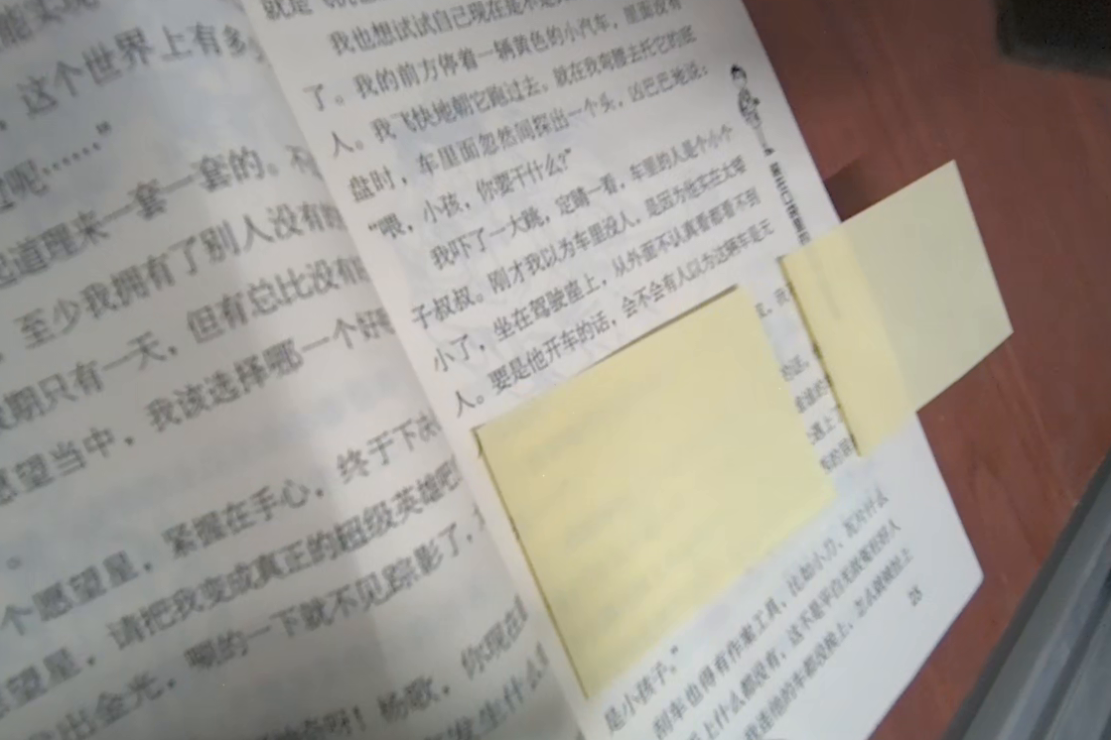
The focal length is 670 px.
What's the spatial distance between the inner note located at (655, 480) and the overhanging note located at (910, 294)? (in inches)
4.7 in
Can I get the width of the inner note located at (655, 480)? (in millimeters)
57 mm
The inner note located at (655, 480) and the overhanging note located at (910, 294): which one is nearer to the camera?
the inner note
